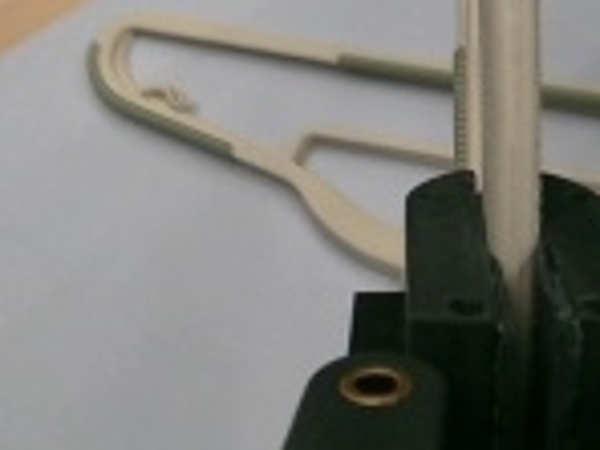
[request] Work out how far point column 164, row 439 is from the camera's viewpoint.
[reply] Around 33.4 centimetres.
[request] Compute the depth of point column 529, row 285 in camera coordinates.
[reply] Around 8.6 centimetres.
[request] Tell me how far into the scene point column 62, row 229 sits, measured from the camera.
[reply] Around 40.7 centimetres.
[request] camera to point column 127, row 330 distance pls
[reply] Around 36.8 centimetres.
